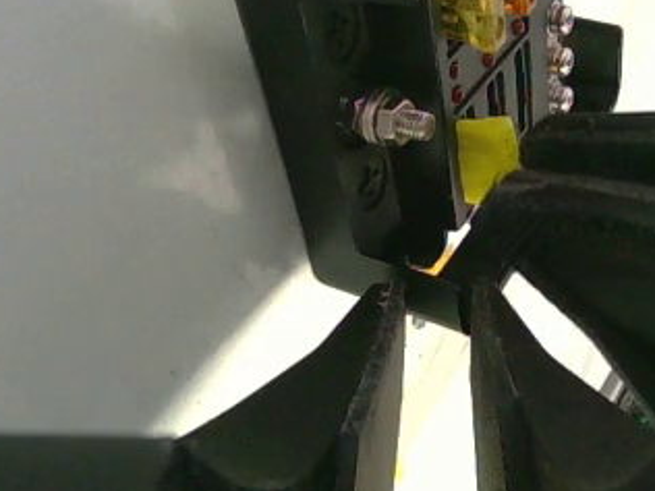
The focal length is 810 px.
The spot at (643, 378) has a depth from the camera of 0.126 meters.
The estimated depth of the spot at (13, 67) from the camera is 0.097 meters.
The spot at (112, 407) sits 0.126 meters from the camera.
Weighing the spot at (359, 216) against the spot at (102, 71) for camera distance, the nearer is the spot at (102, 71).
